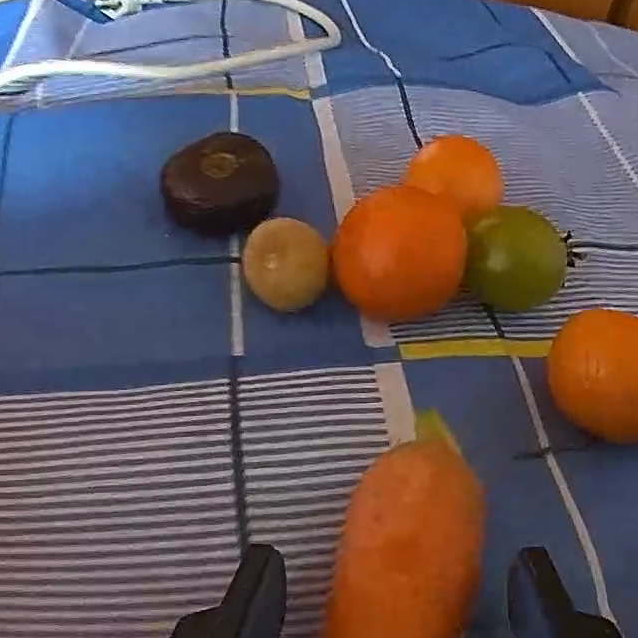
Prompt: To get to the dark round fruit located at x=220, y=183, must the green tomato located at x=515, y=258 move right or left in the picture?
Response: Left.

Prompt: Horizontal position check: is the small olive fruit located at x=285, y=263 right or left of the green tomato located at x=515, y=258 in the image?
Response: Left.

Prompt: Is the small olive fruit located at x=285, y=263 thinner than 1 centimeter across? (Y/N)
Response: N.

